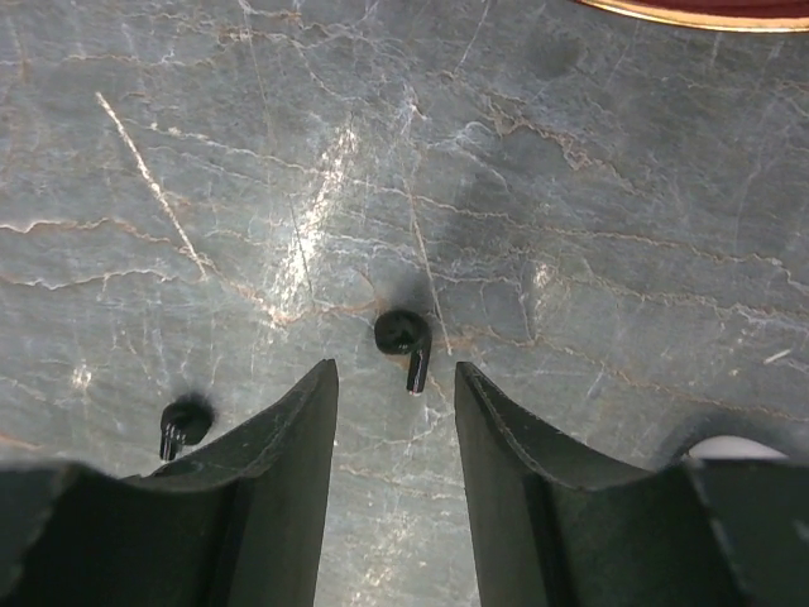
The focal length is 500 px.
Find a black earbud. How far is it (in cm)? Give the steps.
Location: (400, 329)
Endpoints: (382, 352), (429, 352)
Size in pixels = 429 - 382 = 47 px
Actual size ≈ 1.6 cm
Distance = focal length × actual size / size in pixels = 500 × 1.6 / 47 = 17.0 cm
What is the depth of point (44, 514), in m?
0.032
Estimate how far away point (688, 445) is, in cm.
16.7
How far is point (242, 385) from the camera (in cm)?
18.4
